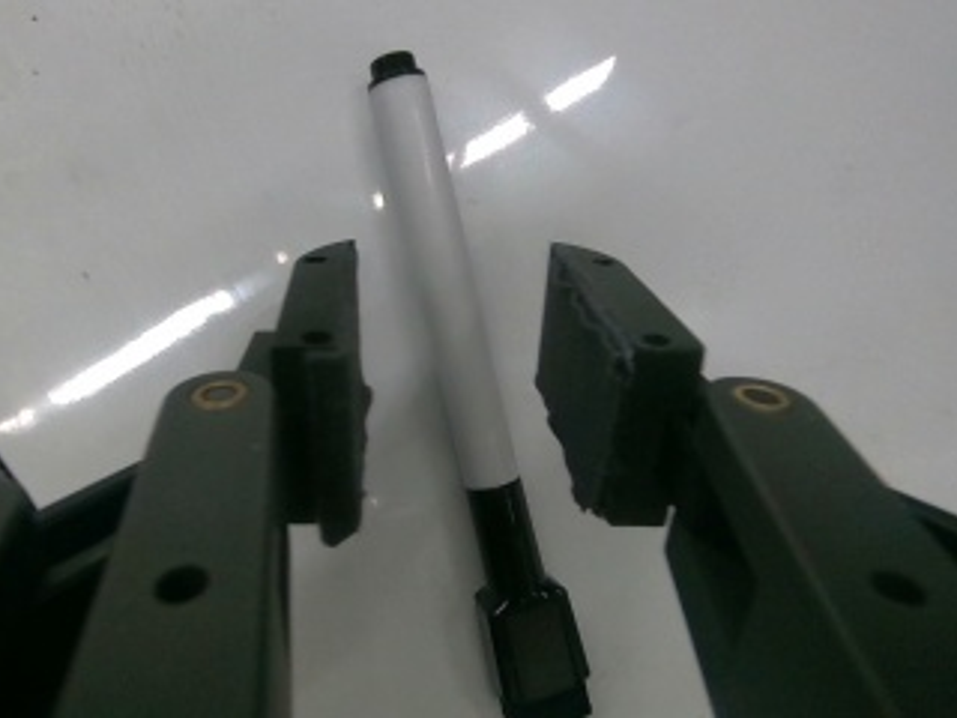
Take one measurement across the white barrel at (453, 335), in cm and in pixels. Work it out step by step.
Physical size ≈ 7.4 cm
Edges: (391, 80), (490, 487)
Apparent size = √((490 − 391)² + (487 − 80)²) = 419 px
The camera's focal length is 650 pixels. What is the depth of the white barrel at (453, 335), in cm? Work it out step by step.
Distance = focal length × physical size ÷ apparent size = 650 × 7.4 ÷ 419 = 11.5 cm
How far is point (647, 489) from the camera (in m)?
0.08
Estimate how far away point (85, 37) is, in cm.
11.0
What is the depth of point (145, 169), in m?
0.11
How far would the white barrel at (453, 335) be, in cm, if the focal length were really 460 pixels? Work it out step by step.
Distance = focal length × physical size ÷ apparent size = 460 × 7.4 ÷ 419 = 8.1 cm
